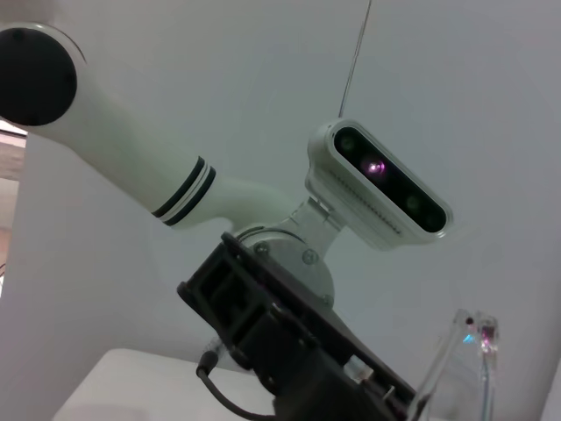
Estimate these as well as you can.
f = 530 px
> I want to know how far pixel (430,303) is from the camera. Tell me briefly.
Approximately 75.1 cm.
> I want to know how far pixel (518,217) is from the camera. Tell me briefly.
Approximately 73.7 cm.
> I want to know how far pixel (228,95) is from the camera. Tell me briefly.
Approximately 73.7 cm.
> I want to know how far pixel (515,395) is from the camera. Tell me briefly.
Approximately 77.1 cm.
> I want to know how far pixel (273,62) is from the camera. Tell me briefly.
Approximately 73.0 cm.
> I want to know how far pixel (465,73) is from the camera. Tell me briefly.
Approximately 71.8 cm.
> Is the separation between pixel (310,56) and the camera under 50 cm?
nope
> If you stretched a string from pixel (273,62) straight to pixel (465,73), how long would it be? Tell me briefly.
Close to 25.9 cm.
